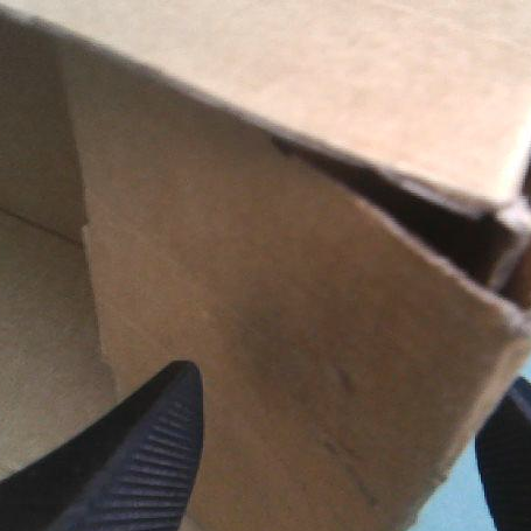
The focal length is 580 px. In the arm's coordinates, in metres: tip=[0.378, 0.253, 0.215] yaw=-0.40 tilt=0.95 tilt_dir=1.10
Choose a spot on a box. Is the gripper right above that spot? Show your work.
Box: pixel (319, 183)
Where the gripper would land: (341, 404)
Offset right in the picture: about -0.010 m
Offset up in the picture: about 0.014 m
Picture right, in the arm's axes = (cos(yaw), sin(yaw)) = (cos(-0.40), sin(-0.40)) = (0.921, -0.389)
Picture up, in the arm's axes = (-sin(yaw), cos(yaw)) = (0.389, 0.921)
Move = offset right * picture right + offset up * picture up = -0.010 * (0.921, -0.389) + 0.014 * (0.389, 0.921) = (-0.004, 0.017) m
Target = tip + move = (0.378, 0.253) + (-0.004, 0.017) = (0.374, 0.270) m
Length of the move = sqrt((-0.004)^2 + 0.017^2) = 0.017 m
Lined up (within 0.02 m)? 0.017 < 0.02, so yes
